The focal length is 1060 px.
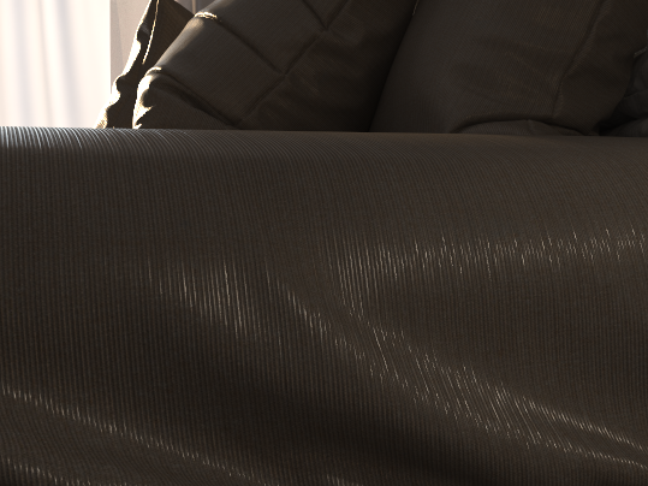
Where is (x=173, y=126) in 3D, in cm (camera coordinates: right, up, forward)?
(-20, 16, 143)

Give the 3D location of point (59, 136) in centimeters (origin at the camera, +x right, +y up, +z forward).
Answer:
(-21, 8, 84)

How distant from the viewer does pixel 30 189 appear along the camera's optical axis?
2.48ft

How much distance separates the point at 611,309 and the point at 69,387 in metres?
0.41

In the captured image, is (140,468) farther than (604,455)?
No

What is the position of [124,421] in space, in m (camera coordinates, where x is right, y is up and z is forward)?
(-0.14, -0.12, 0.75)

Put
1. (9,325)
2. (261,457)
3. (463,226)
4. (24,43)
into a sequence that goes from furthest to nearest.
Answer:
1. (24,43)
2. (463,226)
3. (261,457)
4. (9,325)

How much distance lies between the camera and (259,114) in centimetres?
145

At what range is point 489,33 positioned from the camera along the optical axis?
131cm

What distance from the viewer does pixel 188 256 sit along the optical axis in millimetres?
752

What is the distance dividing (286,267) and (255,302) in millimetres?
35

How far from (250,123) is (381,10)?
245 mm

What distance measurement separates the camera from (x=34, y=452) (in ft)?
2.28

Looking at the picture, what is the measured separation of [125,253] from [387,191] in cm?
21

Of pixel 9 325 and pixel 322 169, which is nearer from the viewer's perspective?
pixel 9 325

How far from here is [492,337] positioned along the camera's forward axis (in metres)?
0.81

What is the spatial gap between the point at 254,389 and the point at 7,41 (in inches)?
141

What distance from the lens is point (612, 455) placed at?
80 cm

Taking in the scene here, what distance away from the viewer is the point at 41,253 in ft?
2.40

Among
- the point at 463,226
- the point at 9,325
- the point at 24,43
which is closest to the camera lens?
the point at 9,325

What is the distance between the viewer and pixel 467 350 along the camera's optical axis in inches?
31.5

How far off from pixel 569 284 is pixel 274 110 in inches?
28.5
